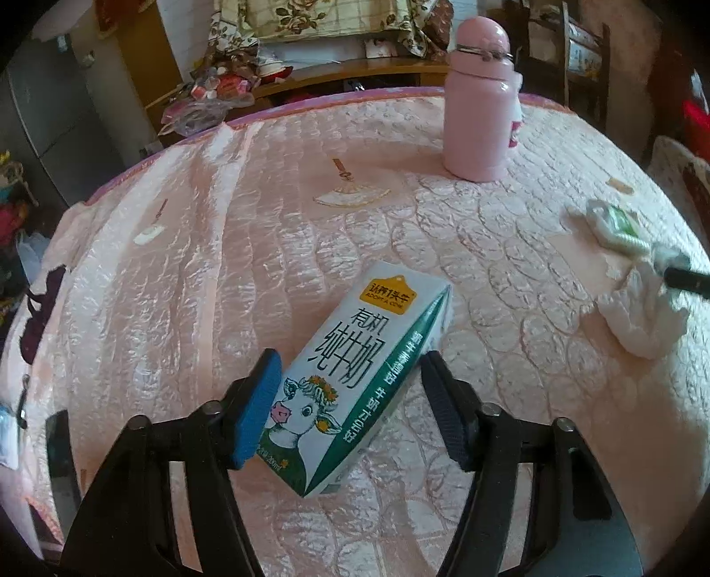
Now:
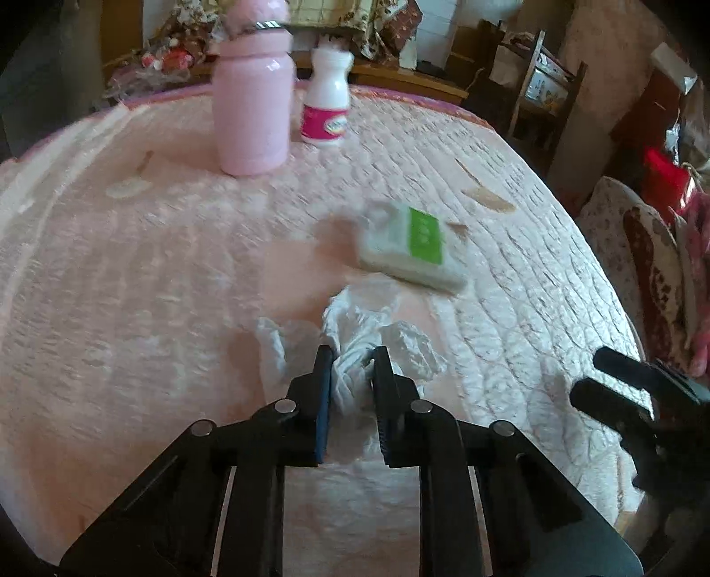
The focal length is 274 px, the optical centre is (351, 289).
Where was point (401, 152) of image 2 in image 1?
[555, 153]
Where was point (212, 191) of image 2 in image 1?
[468, 195]
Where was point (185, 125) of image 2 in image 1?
[348, 135]
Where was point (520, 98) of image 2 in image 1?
[566, 72]
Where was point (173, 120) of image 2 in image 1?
[323, 132]
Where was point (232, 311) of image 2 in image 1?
[564, 288]
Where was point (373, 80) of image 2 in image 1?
[433, 77]
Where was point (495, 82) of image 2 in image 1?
[537, 59]
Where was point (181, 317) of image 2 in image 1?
[535, 300]
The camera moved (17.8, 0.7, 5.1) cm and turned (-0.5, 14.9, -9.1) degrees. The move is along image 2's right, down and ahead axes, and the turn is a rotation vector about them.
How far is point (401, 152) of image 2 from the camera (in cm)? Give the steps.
In image 1: (555, 153)
Lens distortion: too large to triangulate
Estimated depth ≈ 28.9 cm
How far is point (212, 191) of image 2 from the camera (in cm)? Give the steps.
In image 1: (468, 195)
Lens distortion: too large to triangulate
Estimated depth ≈ 20.1 cm
